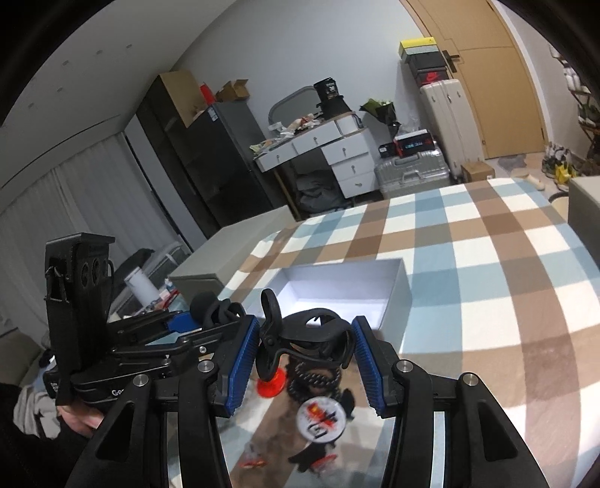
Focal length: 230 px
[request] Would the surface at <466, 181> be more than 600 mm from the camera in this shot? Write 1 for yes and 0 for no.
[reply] 1
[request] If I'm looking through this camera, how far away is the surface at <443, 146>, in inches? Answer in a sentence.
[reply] The range from the camera to the surface at <443, 146> is 47.8 in.
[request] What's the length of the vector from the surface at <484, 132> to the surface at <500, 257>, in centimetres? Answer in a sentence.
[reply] The surface at <484, 132> and the surface at <500, 257> are 201.2 cm apart.
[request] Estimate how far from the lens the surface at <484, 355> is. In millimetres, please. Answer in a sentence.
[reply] The surface at <484, 355> has a depth from the camera of 153 mm.
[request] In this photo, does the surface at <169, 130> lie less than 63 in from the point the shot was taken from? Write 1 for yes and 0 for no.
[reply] 0
